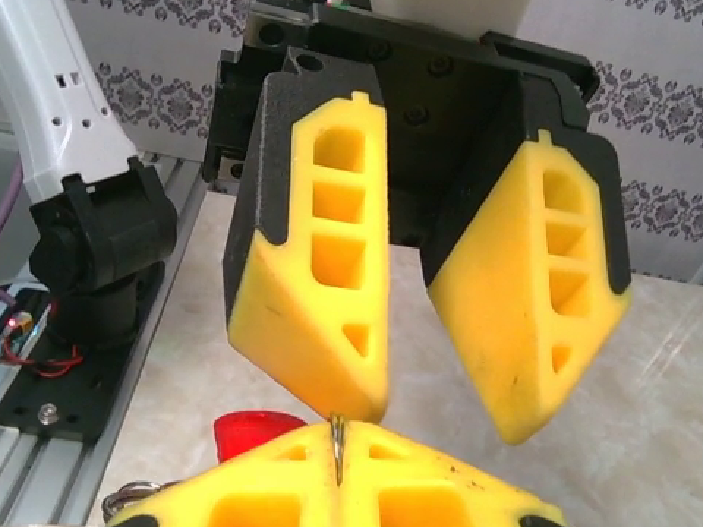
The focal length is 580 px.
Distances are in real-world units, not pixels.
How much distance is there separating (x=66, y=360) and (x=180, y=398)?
0.289ft

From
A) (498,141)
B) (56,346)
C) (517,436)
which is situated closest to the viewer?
(517,436)

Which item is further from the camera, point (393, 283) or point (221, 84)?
point (393, 283)

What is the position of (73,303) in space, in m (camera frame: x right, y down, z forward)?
(-0.199, 0.029, 0.409)

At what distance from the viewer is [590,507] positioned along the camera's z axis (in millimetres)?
454

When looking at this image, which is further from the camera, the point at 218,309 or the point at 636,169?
the point at 636,169

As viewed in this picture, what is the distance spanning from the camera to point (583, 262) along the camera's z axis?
125 mm

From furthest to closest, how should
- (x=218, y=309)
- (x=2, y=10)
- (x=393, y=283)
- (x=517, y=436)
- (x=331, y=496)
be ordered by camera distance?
(x=393, y=283), (x=218, y=309), (x=2, y=10), (x=517, y=436), (x=331, y=496)

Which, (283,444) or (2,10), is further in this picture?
(2,10)

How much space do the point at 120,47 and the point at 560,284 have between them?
0.646 meters

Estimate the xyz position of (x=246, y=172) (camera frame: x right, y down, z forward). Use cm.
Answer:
(-2.2, -2.0, 12.2)

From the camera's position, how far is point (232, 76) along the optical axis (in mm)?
146

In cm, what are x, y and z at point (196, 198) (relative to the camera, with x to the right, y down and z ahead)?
(-17.9, -7.5, 65.9)

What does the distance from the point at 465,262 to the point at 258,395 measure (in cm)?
34.1

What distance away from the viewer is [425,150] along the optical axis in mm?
158

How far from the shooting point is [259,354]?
0.381ft

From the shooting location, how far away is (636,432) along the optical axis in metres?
0.530

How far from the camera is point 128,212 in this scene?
38.2cm

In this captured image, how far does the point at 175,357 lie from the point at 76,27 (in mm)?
407

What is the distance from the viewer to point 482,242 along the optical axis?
0.143 meters

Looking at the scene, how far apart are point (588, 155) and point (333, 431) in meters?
0.091

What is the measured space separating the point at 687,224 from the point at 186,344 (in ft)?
2.287

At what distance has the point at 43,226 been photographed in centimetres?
37.4
